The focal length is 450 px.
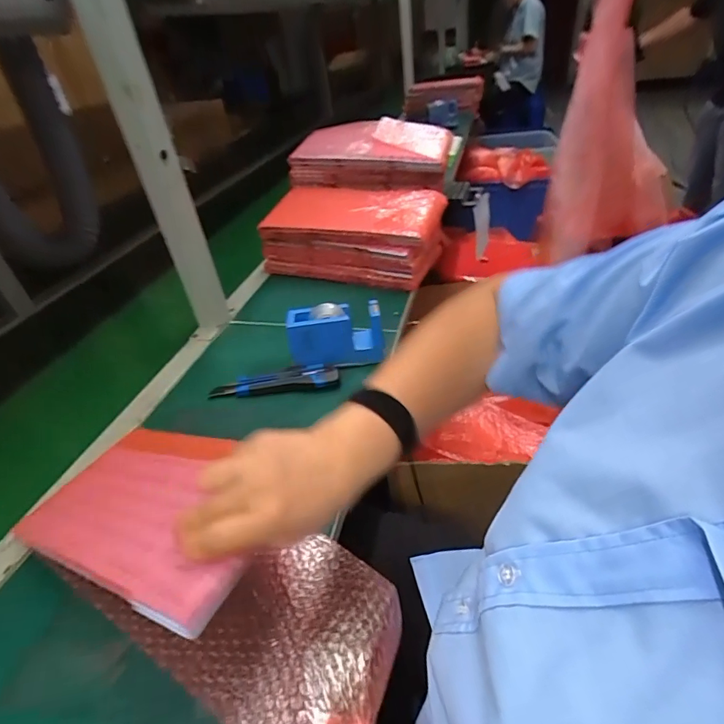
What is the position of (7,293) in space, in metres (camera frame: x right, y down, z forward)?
(-0.672, -0.130, 0.855)

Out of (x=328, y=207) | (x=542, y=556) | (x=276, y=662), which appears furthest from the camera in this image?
(x=328, y=207)

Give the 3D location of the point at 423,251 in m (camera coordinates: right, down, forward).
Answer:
(0.109, -0.197, 0.806)

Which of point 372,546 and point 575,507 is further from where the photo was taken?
point 372,546

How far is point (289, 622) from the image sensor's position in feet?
1.218

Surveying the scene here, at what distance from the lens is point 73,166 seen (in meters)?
1.043

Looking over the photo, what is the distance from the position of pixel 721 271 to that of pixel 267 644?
40.2cm

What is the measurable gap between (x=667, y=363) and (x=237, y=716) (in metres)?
0.369

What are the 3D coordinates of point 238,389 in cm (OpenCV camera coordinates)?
(-16.9, 3.8, 61.9)

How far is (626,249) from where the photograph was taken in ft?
1.053

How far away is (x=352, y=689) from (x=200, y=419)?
1.273 feet

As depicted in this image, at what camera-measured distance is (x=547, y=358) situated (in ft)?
1.166

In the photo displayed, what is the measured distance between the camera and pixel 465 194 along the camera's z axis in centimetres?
111.8

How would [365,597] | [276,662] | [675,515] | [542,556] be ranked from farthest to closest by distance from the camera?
[365,597] → [276,662] → [542,556] → [675,515]

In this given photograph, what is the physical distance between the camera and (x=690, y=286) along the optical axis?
0.832 feet

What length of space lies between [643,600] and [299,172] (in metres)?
0.936

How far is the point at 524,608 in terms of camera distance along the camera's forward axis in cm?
22.9

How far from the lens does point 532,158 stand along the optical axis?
8.466ft

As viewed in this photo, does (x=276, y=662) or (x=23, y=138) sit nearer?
(x=276, y=662)

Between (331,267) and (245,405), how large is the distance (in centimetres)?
35.2

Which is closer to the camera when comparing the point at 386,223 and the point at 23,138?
the point at 386,223

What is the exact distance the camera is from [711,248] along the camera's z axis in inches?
9.82

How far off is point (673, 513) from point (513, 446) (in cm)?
99.9
